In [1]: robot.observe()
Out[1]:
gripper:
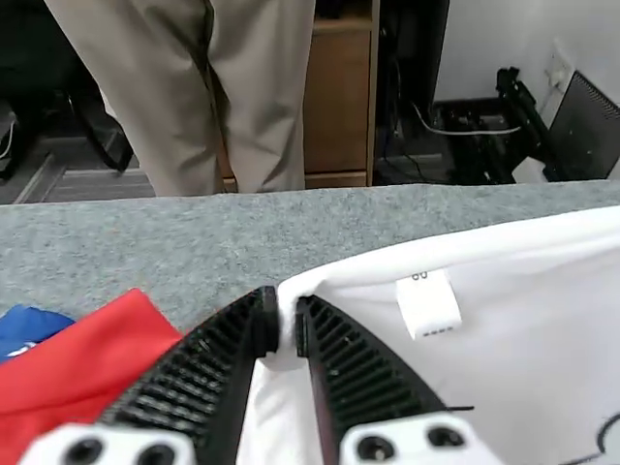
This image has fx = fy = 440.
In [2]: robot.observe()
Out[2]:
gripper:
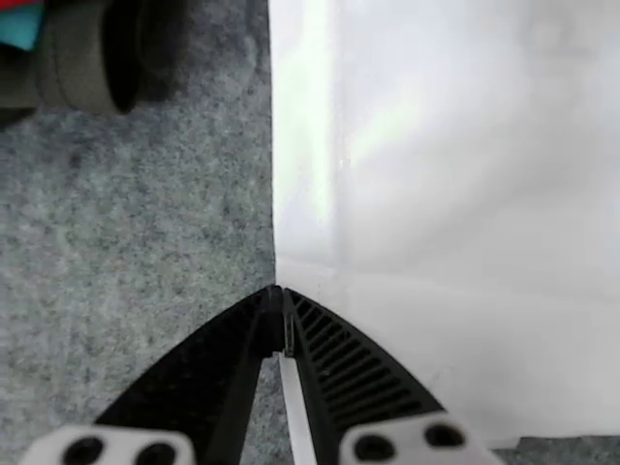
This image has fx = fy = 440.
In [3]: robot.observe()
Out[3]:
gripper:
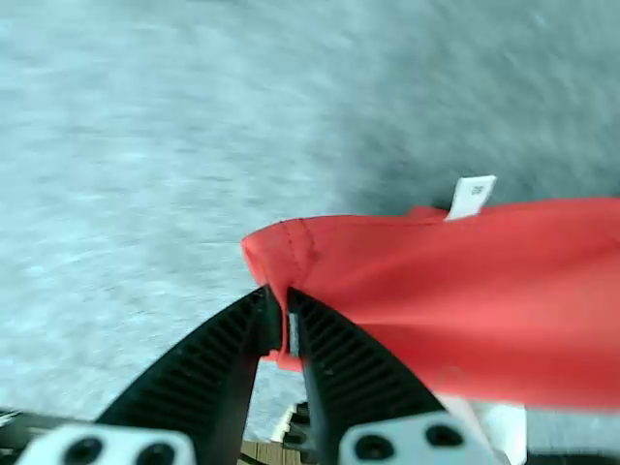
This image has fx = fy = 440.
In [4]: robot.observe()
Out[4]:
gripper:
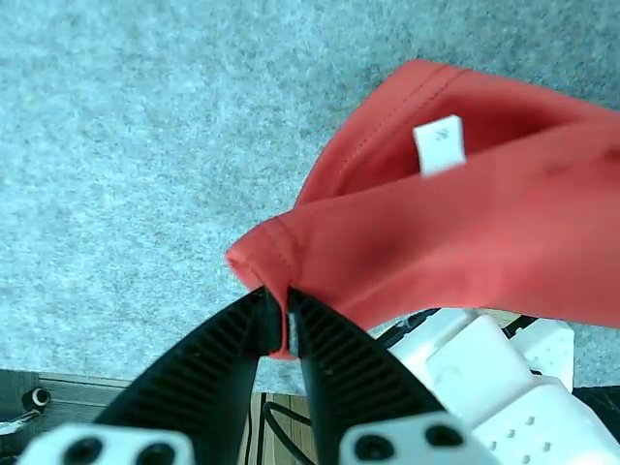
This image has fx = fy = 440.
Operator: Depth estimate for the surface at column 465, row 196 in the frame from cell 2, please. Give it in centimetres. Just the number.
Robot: 12
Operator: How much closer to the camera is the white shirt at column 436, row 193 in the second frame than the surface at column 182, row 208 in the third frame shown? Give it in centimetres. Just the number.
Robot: 6
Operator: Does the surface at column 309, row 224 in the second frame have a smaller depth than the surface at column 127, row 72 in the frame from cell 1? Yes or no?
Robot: yes
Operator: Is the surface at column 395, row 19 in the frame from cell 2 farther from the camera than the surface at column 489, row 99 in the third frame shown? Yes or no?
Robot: no
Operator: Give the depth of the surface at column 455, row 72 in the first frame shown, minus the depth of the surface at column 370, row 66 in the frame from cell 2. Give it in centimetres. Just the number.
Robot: 98
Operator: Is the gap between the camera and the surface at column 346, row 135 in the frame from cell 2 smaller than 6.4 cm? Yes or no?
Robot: no
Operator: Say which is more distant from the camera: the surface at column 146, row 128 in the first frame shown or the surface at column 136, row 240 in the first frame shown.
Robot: surface at column 146, row 128 in the first frame shown
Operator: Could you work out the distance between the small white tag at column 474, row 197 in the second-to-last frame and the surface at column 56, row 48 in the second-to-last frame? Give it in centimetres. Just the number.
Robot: 17
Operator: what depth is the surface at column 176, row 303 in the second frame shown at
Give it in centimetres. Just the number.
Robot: 13
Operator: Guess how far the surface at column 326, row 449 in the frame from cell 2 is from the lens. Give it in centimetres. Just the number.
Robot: 8
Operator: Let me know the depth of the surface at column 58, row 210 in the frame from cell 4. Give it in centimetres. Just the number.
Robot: 19
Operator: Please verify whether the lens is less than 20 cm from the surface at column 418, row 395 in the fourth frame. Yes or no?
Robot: yes
